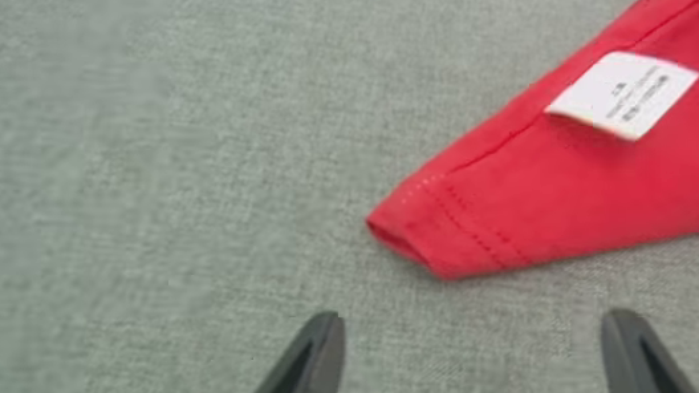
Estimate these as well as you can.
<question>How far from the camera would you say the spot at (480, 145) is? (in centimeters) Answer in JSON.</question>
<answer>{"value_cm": 16.5}</answer>
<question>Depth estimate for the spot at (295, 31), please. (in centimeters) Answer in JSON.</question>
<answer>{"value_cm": 22.8}</answer>
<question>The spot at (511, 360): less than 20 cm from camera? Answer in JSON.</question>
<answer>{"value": true}</answer>
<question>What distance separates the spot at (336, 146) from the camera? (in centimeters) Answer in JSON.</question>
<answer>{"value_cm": 18.4}</answer>
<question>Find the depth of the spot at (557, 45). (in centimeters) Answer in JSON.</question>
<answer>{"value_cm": 23.0}</answer>
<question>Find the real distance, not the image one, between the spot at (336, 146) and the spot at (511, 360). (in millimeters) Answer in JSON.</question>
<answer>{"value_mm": 78}</answer>
